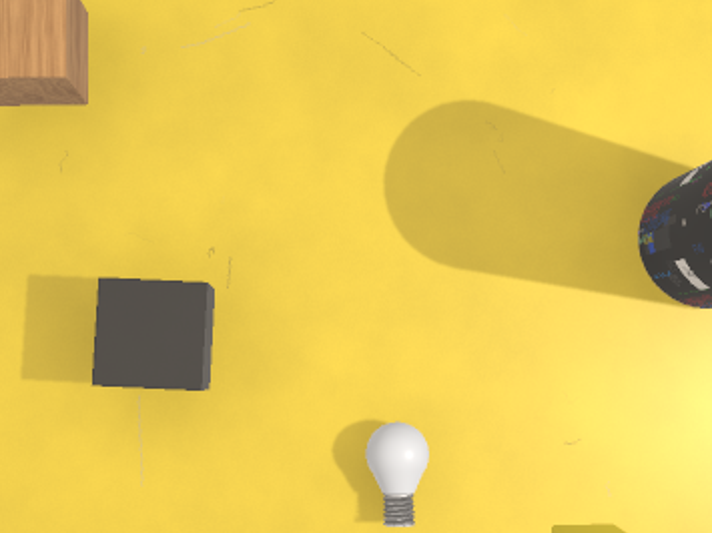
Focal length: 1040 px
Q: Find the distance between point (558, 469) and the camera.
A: The z-distance from the camera to point (558, 469) is 40 centimetres.
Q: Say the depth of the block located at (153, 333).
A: The block located at (153, 333) appears at a camera distance of 36 centimetres.
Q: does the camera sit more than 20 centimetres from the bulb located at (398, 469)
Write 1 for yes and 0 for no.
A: 1
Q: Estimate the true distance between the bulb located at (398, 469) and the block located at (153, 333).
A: The actual distance between the bulb located at (398, 469) and the block located at (153, 333) is close to 10 centimetres.
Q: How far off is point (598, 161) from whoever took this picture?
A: The depth at point (598, 161) is 41 centimetres.
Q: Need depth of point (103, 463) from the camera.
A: The distance between the lens and point (103, 463) is 39 centimetres.
